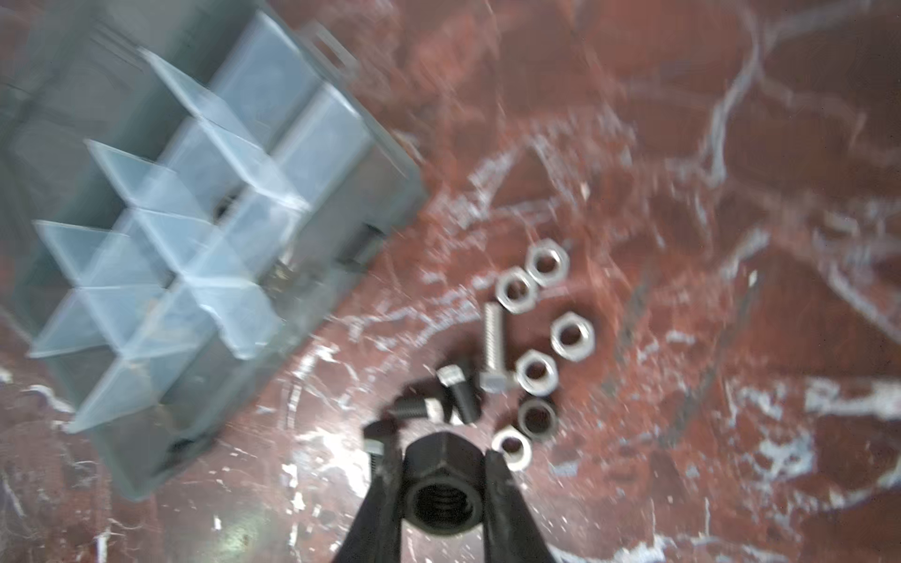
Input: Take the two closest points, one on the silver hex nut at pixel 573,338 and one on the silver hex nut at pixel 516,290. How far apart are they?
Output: around 0.014 m
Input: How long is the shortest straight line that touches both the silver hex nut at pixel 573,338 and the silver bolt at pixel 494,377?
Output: around 0.029 m
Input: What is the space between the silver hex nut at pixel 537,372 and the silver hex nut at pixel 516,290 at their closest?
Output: around 0.022 m
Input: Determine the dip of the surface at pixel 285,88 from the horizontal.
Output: around 89°
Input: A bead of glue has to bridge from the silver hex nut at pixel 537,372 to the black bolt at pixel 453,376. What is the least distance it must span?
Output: around 0.028 m
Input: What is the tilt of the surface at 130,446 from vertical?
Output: around 2°
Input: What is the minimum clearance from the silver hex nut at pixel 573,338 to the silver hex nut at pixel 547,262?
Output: around 0.018 m
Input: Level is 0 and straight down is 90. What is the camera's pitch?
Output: around 79°
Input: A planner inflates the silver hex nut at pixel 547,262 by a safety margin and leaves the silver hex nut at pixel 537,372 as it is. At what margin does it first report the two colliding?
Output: around 0.038 m
